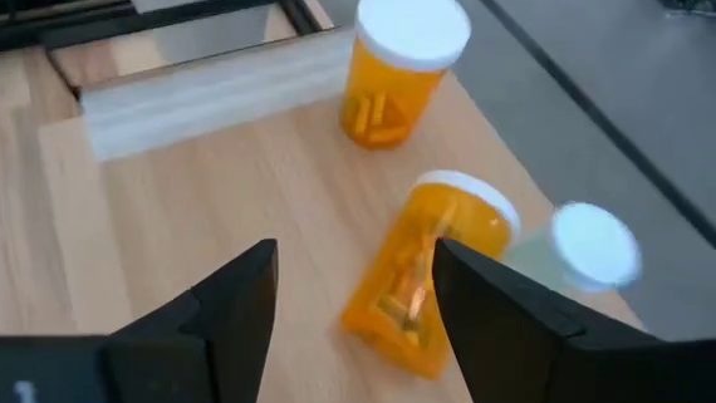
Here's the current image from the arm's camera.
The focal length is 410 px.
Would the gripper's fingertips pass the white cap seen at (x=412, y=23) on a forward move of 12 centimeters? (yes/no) yes
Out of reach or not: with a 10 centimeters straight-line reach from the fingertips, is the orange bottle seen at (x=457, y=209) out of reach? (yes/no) no
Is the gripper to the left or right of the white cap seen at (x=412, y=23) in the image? left
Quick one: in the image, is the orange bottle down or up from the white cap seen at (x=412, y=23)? down
